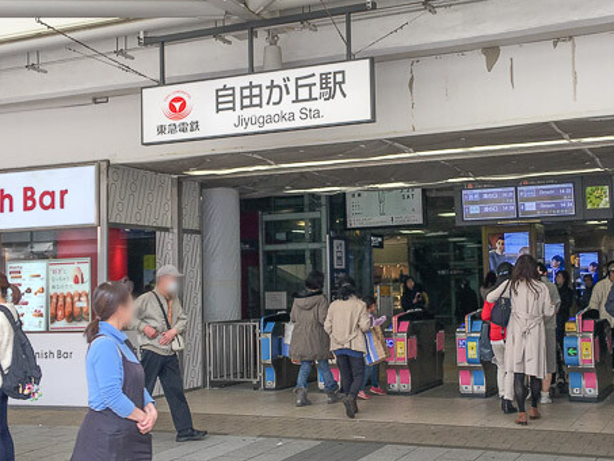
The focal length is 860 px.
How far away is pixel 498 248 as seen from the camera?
1361 cm

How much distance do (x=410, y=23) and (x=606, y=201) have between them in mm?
3466

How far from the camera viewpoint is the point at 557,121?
322 inches

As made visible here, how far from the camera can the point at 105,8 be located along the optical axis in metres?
7.69

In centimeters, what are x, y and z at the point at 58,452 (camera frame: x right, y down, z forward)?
(-225, 201, 786)

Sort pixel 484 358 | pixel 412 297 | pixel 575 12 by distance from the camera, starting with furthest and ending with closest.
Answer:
pixel 412 297 > pixel 484 358 > pixel 575 12

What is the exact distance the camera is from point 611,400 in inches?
382

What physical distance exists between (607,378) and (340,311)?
147 inches

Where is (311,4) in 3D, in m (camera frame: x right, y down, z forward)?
(0.04, -2.30, 8.69)

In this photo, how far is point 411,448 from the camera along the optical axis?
7.37 meters

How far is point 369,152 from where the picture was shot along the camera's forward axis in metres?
9.92

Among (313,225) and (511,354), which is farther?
(313,225)

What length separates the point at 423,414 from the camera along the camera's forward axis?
9.11m

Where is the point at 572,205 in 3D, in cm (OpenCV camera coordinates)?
(321, -30, 1025)

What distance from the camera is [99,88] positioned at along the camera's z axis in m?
9.99

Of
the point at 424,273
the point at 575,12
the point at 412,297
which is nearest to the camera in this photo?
the point at 575,12

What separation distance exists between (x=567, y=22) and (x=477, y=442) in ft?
12.7

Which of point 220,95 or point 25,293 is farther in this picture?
point 25,293

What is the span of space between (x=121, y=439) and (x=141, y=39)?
5.97m

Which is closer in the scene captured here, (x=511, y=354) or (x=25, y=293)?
(x=511, y=354)

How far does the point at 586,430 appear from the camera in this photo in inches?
311

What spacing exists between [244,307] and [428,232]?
4.25m

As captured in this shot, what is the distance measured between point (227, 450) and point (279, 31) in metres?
4.34
